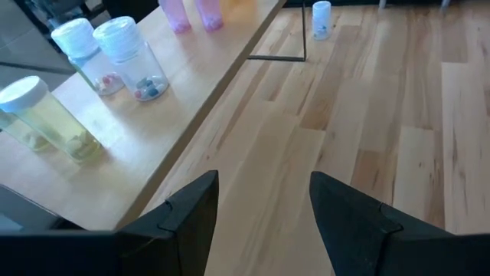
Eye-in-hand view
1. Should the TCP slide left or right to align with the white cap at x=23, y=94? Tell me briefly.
My answer: left.
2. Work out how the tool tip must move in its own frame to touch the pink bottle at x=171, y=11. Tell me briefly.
Move the gripper 97 millimeters to the left, 97 millimeters up and 216 millimeters forward.
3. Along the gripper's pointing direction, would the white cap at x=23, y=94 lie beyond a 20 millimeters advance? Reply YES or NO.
YES.
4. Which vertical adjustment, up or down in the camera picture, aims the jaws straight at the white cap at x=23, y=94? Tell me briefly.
The answer is up.
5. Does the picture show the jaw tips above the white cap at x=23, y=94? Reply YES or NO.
NO.
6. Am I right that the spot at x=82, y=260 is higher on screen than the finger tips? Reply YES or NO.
NO.
